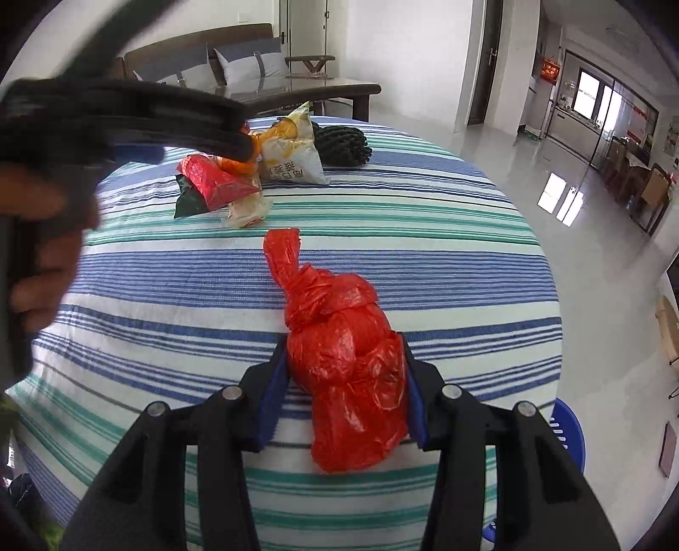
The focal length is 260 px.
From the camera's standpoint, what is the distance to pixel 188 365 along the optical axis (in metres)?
0.120

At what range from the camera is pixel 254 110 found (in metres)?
0.512

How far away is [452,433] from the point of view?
58 mm

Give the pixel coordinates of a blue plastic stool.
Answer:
(569, 428)

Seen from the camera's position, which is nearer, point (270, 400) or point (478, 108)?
point (270, 400)

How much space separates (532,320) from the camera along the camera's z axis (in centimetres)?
14.5

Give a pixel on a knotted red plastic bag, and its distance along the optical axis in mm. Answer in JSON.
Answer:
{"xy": [348, 360], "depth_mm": 89}

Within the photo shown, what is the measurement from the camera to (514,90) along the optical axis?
2.027 metres

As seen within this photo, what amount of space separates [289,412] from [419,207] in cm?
20.1

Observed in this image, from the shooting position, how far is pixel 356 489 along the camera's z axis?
0.279 feet

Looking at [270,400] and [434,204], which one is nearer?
[270,400]

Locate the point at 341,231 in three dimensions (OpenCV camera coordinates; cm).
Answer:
(0.4, -3.9, 19.9)

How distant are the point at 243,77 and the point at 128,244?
2016 millimetres

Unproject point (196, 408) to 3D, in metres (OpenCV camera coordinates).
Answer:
(-0.046, 0.042, 0.069)

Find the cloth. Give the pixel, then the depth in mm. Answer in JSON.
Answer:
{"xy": [425, 237], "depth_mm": 197}

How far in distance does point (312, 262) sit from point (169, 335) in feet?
0.345

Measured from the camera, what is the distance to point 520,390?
0.113 metres

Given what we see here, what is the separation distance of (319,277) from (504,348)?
119 millimetres

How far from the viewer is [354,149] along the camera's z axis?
253 mm

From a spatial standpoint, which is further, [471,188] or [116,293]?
[471,188]
